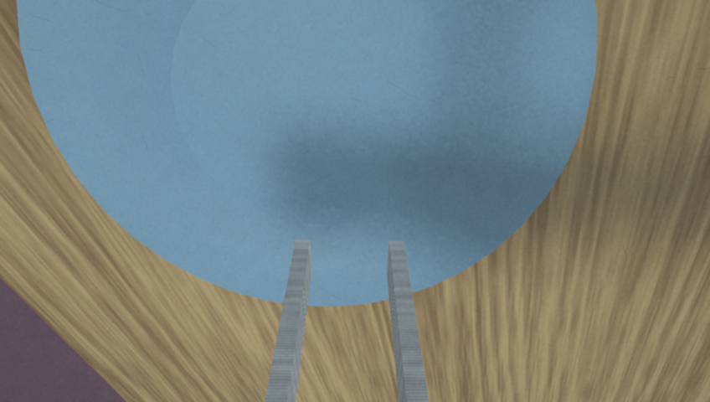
viewer distance to the plate near (314, 127): 17.1 cm
viewer distance to the point at (511, 392): 30.0 cm
viewer distance to the point at (49, 80): 14.5 cm
viewer distance to the point at (704, 314): 24.7 cm
viewer distance to the point at (491, 269): 22.5 cm
viewer distance to the point at (246, 160): 18.0 cm
camera-to-point at (578, 66) distance: 14.1 cm
est. distance the point at (578, 66) to the plate near (314, 127): 10.4 cm
